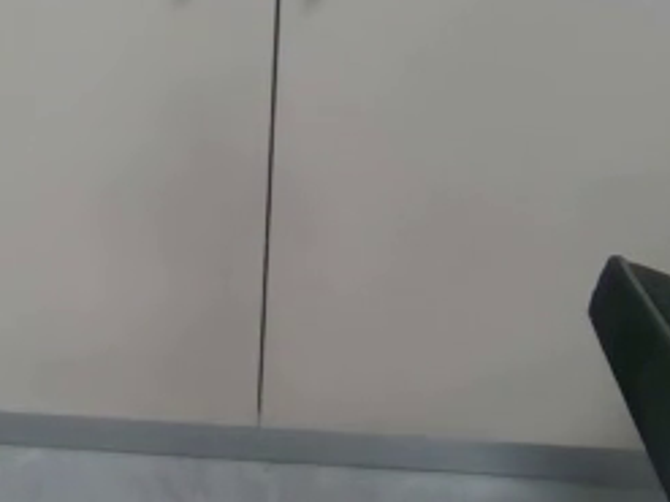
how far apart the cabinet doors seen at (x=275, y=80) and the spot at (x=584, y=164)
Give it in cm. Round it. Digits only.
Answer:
23
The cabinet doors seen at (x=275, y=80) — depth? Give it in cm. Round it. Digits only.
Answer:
62
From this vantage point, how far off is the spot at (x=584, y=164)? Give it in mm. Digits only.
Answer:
670
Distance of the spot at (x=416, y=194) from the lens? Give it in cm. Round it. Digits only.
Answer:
68
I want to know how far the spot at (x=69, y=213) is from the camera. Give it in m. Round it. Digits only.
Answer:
0.69
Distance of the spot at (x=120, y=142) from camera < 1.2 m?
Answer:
Yes.
